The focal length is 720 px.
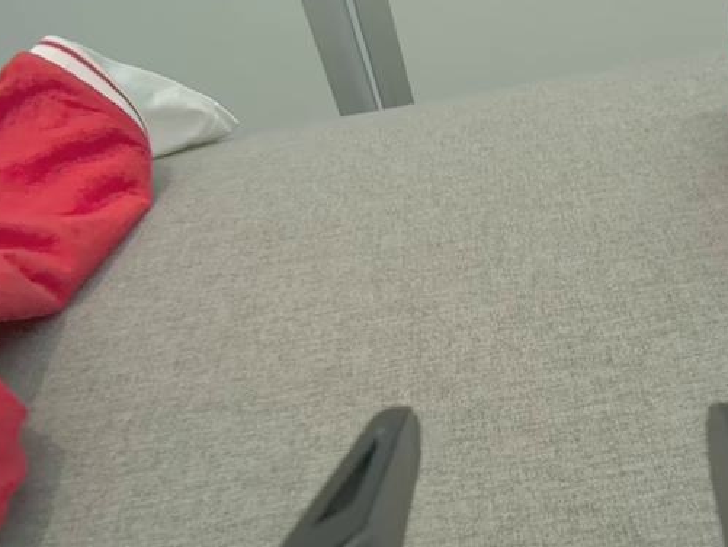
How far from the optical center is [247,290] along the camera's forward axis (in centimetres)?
27.3

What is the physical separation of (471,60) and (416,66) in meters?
0.05

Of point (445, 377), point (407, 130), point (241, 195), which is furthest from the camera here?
point (407, 130)

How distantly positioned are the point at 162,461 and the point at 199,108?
0.27 m

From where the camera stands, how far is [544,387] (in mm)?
195

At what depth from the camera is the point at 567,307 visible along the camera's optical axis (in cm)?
22.1

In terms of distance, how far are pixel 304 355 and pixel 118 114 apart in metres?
0.19

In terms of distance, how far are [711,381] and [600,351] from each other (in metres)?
0.03

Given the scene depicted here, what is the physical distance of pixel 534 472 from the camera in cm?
17.3

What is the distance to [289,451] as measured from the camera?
0.20m

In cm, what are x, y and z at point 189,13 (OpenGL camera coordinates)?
(-14.7, 22.5, -70.8)

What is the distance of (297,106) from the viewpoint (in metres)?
0.74

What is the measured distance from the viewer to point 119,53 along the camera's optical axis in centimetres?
73.3

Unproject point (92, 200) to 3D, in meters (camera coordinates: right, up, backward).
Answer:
(-0.112, 0.029, -0.341)

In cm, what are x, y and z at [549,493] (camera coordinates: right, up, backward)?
(4.4, -5.4, -16.6)

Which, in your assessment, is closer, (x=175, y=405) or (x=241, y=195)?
(x=175, y=405)

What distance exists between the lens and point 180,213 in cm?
34.7

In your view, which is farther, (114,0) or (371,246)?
(114,0)

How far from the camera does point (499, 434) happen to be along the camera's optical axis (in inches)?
7.32

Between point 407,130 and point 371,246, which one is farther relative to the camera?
point 407,130

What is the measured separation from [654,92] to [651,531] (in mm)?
266

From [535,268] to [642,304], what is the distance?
4.2 centimetres

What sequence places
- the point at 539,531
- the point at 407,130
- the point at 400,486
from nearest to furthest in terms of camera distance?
the point at 400,486 < the point at 539,531 < the point at 407,130
